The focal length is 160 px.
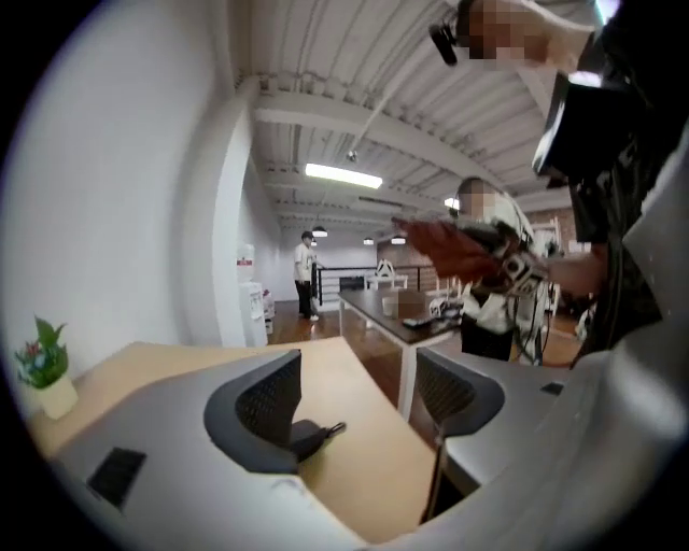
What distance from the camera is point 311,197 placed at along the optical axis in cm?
418.2

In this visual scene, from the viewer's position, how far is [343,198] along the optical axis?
418.4cm

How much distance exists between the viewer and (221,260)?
3.568 feet

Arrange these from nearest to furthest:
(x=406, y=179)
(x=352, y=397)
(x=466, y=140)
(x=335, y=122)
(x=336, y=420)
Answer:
1. (x=336, y=420)
2. (x=352, y=397)
3. (x=335, y=122)
4. (x=466, y=140)
5. (x=406, y=179)

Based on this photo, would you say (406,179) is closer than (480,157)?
No

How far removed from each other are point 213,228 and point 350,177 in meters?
1.999

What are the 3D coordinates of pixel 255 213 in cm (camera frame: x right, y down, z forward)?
(-176.9, -113.6, 278.2)

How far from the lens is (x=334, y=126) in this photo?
1.469 m

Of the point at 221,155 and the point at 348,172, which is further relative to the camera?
the point at 348,172

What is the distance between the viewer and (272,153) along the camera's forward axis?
230.8 centimetres

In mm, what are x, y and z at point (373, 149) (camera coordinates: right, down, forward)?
(413, -2026, 2270)

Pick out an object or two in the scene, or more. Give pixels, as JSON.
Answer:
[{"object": "case", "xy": [313, 438]}]

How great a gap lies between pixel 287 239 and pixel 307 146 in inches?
138.21

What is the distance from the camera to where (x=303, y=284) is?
3245mm

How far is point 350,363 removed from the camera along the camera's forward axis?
1.681 feet

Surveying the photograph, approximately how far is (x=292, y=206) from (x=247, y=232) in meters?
2.502

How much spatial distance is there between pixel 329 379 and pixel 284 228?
5.646m

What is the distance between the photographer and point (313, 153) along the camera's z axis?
242.5cm
